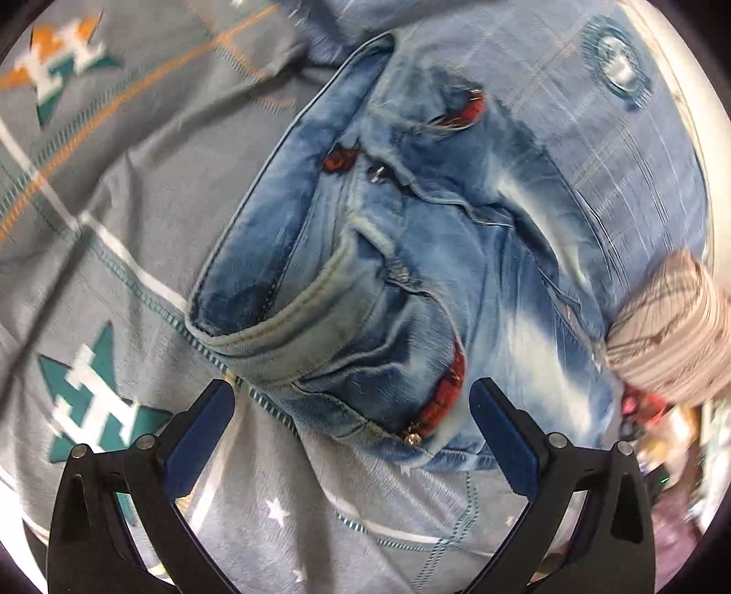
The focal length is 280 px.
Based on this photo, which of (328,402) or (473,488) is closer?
(328,402)

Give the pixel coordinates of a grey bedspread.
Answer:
(114, 206)

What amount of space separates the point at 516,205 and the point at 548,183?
0.122 metres

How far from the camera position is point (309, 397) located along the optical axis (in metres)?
0.129

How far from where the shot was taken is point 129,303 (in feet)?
0.366

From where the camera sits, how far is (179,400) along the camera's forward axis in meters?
0.113

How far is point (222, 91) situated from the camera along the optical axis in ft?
0.502

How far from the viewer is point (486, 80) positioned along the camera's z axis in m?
0.221

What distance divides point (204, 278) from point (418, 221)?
0.484ft

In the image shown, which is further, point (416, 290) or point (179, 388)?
point (416, 290)

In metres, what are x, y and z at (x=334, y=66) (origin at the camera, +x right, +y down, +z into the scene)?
(-0.022, -0.252, 0.226)

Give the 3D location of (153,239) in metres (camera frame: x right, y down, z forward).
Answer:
(-0.111, -0.034, 0.125)

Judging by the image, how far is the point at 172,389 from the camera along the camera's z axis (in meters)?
0.113

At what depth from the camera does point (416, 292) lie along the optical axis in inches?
6.12

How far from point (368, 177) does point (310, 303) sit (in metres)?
0.110

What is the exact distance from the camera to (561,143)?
0.251 m

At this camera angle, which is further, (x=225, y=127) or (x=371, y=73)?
(x=371, y=73)

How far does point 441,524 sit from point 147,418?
0.662ft
